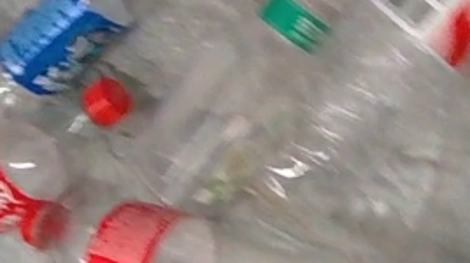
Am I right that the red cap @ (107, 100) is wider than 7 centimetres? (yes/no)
No

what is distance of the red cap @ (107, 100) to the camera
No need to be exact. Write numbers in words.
Forty-four centimetres

